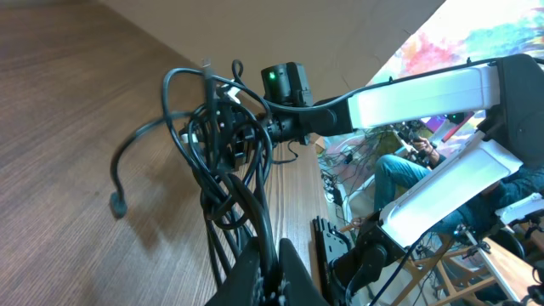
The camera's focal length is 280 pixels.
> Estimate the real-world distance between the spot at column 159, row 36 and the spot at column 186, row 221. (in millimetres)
Roughly 608 millimeters.
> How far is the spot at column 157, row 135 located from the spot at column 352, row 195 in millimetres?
It comes to 2173 millimeters.
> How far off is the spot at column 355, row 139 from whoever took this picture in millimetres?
2465 millimeters or so.
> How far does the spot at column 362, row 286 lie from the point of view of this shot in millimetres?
The spot at column 362, row 286 sits about 475 millimeters away.
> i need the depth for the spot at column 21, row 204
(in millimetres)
The spot at column 21, row 204 sits about 305 millimeters away.
